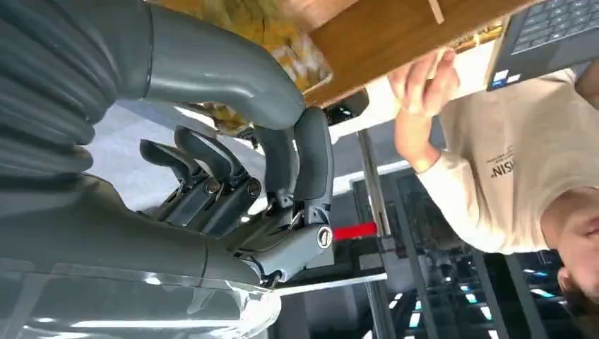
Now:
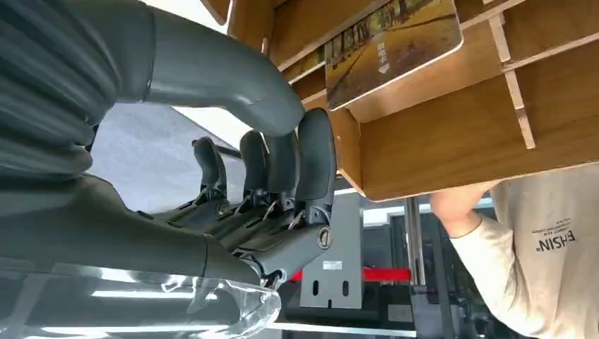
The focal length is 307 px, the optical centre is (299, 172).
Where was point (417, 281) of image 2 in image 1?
[383, 232]
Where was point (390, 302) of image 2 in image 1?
[361, 253]
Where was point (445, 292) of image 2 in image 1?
[411, 245]
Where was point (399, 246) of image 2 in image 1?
[364, 209]
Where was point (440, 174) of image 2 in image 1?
[370, 68]
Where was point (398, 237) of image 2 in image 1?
[361, 200]
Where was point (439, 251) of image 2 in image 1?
[401, 207]
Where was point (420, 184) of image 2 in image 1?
[354, 81]
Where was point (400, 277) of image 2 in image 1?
[367, 232]
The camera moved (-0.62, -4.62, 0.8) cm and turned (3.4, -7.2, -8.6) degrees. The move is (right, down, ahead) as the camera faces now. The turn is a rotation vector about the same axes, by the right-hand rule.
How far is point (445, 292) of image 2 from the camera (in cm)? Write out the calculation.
Match in image 1: (411, 245)
Lens distortion: small
Corrected for the turn = (411, 245) rotated by (-3.4, 7.2, 8.6) degrees = (445, 289)
Disparity in y = 289 - 292 = -3 px, too small to triangulate
Depth ≈ 315.2 cm
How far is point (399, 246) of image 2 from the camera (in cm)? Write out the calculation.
Match in image 1: (364, 209)
Lens distortion: small
Corrected for the turn = (364, 209) rotated by (-3.4, 7.2, 8.6) degrees = (398, 242)
Disparity in y = 242 - 246 = -4 px, too small to triangulate
Depth ≈ 334.7 cm
